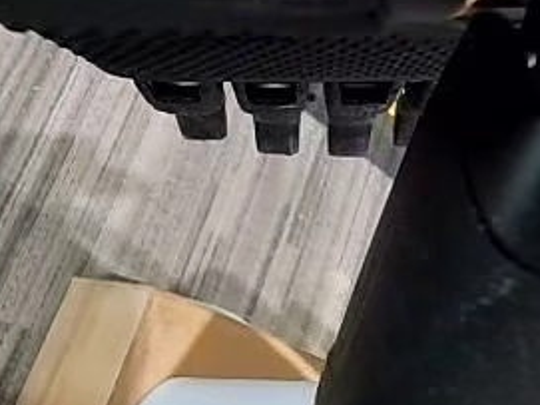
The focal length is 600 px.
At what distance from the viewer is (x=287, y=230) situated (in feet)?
2.36

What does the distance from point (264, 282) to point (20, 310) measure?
256 millimetres

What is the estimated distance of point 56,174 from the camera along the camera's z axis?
57.2 centimetres

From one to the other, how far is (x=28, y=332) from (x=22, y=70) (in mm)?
234

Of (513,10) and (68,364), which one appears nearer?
(513,10)

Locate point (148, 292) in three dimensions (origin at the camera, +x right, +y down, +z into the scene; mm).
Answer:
(-94, 71, 480)

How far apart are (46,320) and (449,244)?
56.0 cm

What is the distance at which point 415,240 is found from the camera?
0.06 meters

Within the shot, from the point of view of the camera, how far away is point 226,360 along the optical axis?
0.49 meters

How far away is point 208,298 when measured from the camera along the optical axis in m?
0.66

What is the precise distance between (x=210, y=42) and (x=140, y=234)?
55.0 cm

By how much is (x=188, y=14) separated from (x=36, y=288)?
54.7cm

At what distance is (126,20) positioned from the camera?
0.06 meters

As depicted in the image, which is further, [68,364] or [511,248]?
[68,364]

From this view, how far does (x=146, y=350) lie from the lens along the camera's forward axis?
1.527 feet

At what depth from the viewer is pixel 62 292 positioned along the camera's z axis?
574 mm

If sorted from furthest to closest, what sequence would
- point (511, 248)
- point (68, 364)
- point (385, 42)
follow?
point (68, 364) → point (385, 42) → point (511, 248)

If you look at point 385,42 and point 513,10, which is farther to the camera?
point 385,42

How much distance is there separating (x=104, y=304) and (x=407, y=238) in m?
0.48

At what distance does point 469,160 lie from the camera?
58 mm

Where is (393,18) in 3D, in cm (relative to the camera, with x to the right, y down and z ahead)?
(1.3, -1.9, 5.9)

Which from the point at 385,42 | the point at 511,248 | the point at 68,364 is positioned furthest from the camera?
the point at 68,364

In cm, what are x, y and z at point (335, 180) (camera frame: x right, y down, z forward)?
(8.6, -2.8, 76.9)
